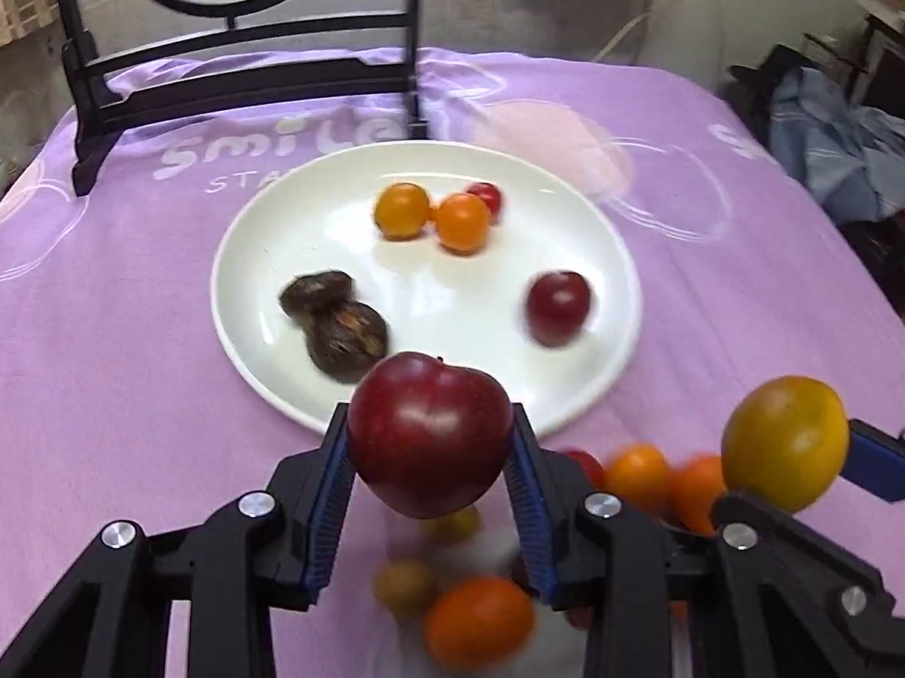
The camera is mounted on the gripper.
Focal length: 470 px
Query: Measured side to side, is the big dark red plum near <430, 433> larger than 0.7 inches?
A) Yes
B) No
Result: A
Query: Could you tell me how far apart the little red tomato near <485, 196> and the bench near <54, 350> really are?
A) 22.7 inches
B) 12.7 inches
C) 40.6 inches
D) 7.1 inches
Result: B
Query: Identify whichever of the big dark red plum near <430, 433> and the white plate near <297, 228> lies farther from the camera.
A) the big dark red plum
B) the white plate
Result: B
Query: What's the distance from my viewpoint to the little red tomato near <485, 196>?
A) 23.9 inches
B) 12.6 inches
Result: B
